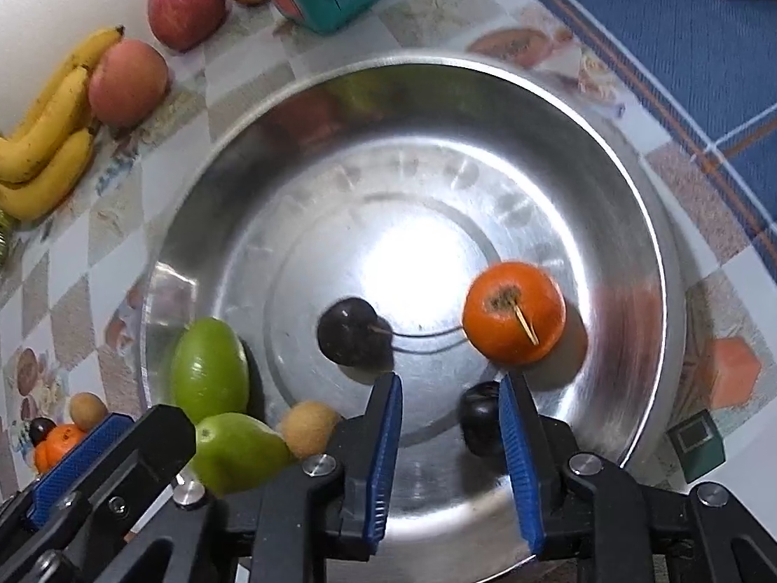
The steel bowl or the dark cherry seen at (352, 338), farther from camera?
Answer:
the steel bowl
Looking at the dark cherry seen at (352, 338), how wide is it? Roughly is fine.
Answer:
around 0.03 m
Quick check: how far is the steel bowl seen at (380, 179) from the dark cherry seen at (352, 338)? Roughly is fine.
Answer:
around 0.08 m
